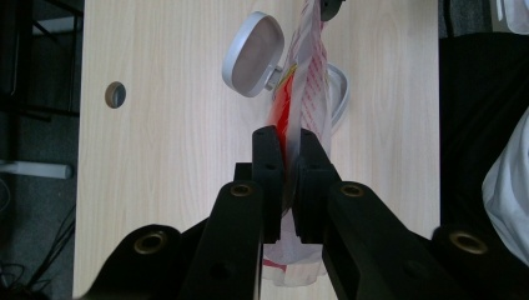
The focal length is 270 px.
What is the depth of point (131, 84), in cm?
48.0
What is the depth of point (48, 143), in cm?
140.6
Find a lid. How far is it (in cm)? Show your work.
Location: (252, 58)
Edge pixels: (238, 91), (275, 19)
Apparent size = √((275 - 238)² + (91 - 19)²) = 81 px
Physical size ≈ 7.3 cm
Depth = focal length × physical size / apparent size = 270 × 7.3 / 81 = 24.3 cm
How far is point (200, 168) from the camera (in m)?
0.434
